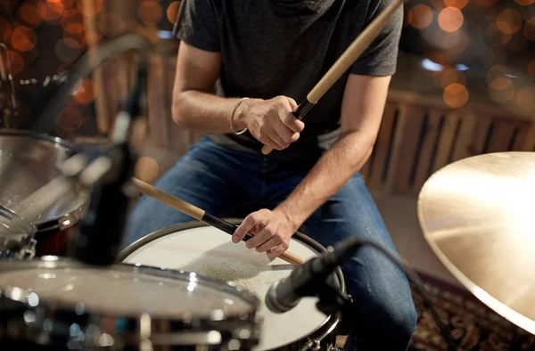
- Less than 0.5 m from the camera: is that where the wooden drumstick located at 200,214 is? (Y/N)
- N
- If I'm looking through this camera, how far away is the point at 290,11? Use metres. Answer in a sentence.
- Measured from the camera, the point at 290,11 is 1.31 m away.
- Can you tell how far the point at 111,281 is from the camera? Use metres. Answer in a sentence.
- Measured from the camera, the point at 111,281 is 0.87 m away.
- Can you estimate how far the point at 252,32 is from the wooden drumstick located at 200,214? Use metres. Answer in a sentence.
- The distance of the wooden drumstick located at 200,214 from the point at 252,32 is about 0.41 m.
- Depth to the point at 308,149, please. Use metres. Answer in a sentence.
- The photo places the point at 308,149 at a depth of 1.41 m.
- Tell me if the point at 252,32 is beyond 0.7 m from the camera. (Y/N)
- Y
